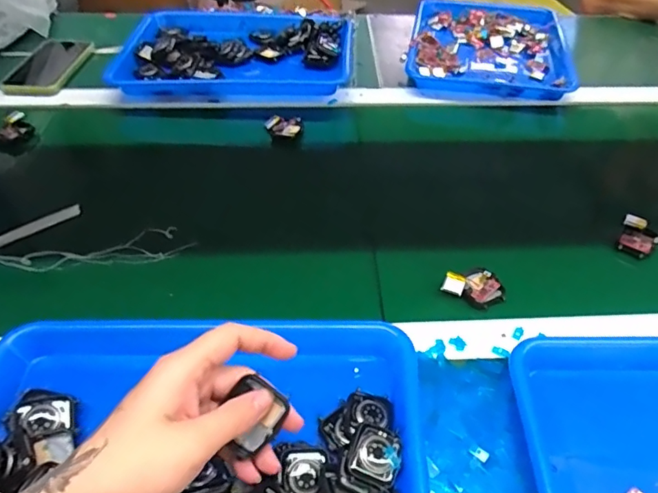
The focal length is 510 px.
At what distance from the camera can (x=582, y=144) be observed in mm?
732

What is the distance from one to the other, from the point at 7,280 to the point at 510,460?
0.496m

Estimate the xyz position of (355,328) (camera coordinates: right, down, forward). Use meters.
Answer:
(0.023, 0.069, 0.423)

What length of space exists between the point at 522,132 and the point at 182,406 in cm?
68.7

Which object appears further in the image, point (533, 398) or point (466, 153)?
point (466, 153)

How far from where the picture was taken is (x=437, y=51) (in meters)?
0.807

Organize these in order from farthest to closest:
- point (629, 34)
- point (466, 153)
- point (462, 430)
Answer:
point (629, 34) → point (466, 153) → point (462, 430)

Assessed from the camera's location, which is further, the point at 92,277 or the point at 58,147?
the point at 58,147

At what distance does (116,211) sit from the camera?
0.700 metres

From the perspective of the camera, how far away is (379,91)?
2.512 ft

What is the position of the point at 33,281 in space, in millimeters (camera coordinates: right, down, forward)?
(-291, 37, 529)

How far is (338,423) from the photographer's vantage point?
377 mm

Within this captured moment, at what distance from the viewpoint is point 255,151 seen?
2.281ft

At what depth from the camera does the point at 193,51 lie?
2.548ft

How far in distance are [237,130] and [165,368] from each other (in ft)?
1.581

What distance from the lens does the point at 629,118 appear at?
0.922m

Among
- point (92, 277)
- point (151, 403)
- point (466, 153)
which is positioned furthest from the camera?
point (466, 153)

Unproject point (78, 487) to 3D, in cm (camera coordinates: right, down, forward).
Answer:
(-12.0, 11.6, 24.5)

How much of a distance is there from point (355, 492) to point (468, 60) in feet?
2.257

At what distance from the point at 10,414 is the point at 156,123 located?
455 millimetres

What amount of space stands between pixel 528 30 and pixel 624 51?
0.297 meters

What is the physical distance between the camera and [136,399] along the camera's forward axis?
0.902 feet

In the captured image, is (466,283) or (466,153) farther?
(466,153)
